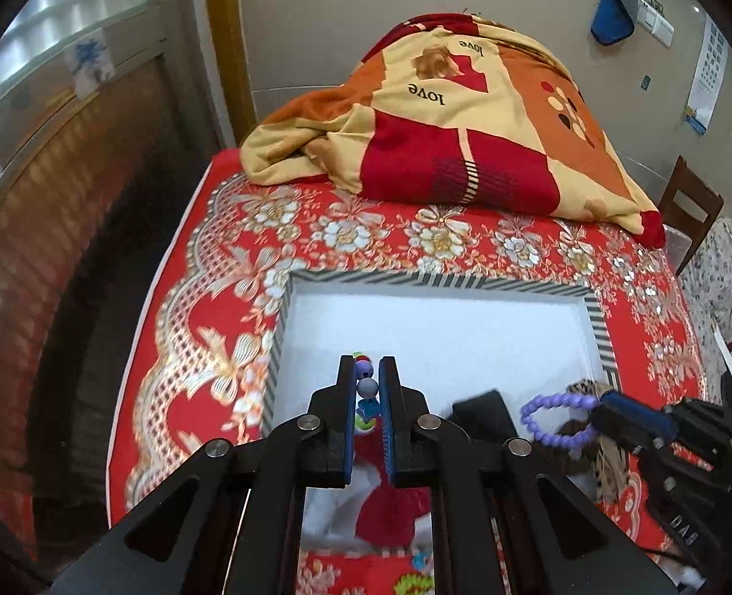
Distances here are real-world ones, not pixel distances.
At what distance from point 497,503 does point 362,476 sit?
15.3 centimetres

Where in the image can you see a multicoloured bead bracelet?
(367, 388)

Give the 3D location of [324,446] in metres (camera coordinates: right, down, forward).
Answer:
(-0.011, 0.041, 0.073)

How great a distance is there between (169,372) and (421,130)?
416mm

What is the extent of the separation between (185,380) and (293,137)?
0.32 meters

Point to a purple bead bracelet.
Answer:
(552,421)

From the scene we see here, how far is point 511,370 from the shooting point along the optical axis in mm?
252

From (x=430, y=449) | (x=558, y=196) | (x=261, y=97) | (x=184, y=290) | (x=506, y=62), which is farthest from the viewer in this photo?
(x=261, y=97)

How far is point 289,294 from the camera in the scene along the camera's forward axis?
255 mm

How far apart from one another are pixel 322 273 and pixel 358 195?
0.486ft

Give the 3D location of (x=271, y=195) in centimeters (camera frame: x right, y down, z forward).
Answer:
(-12.1, -13.1, 35.3)

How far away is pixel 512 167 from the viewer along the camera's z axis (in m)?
0.33

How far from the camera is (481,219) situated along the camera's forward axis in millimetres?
352

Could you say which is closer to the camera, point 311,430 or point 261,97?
point 311,430

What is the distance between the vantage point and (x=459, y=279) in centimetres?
26.5

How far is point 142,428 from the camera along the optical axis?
7.94 inches

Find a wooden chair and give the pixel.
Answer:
(691, 212)

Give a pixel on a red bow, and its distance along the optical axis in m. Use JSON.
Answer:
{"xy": [386, 515], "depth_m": 0.162}

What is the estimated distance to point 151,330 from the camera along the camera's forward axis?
9.95 inches

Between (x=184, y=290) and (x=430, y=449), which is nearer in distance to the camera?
(x=430, y=449)

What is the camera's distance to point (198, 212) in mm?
337
